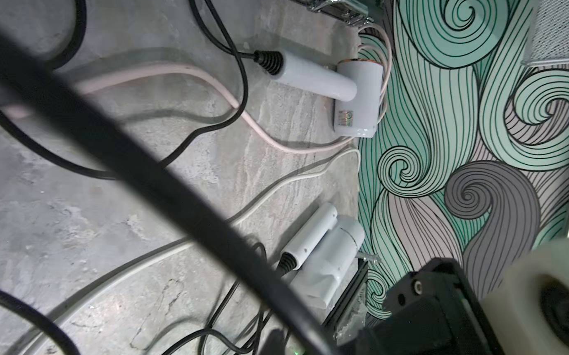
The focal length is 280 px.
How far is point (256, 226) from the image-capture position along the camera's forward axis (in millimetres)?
343

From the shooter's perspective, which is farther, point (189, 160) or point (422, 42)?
point (422, 42)

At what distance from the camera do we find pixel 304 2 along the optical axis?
0.325m

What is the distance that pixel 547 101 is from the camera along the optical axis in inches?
16.67

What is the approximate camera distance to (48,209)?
18.9 cm

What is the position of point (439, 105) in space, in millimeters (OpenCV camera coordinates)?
(315, -135, 525)

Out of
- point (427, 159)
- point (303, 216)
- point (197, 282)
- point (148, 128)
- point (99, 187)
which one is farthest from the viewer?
point (427, 159)

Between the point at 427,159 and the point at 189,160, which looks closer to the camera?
the point at 189,160

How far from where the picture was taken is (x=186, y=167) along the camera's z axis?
0.260 meters

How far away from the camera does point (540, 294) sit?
0.252ft

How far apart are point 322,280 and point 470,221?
1.259 feet

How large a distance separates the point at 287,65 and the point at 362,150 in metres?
0.384

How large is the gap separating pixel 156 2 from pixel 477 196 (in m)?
0.602

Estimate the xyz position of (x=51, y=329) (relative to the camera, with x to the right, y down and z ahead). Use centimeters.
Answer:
(-14.4, 9.0, 19.4)

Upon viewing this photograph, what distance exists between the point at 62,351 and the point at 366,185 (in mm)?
585

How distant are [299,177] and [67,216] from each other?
256mm

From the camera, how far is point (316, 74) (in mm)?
349

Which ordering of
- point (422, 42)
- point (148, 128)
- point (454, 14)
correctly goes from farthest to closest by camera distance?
point (422, 42), point (454, 14), point (148, 128)

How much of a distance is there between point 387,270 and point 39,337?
0.673 meters

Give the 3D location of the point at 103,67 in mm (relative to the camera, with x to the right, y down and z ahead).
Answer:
(-118, -68, 203)

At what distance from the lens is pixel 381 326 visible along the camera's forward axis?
124mm

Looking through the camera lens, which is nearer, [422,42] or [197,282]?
[197,282]

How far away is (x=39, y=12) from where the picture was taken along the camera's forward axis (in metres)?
0.176
